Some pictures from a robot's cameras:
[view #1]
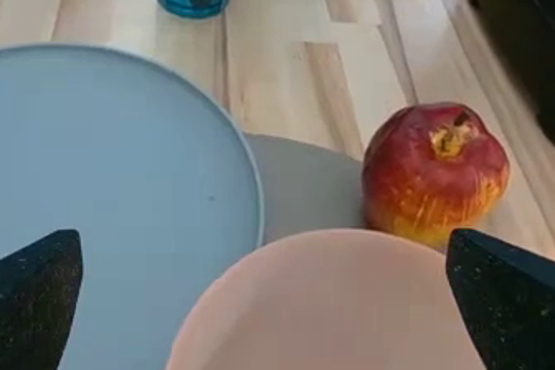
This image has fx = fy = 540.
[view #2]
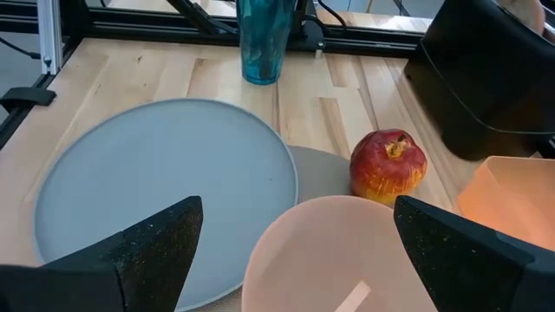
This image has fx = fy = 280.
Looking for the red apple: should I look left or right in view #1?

right

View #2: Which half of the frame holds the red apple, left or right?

right

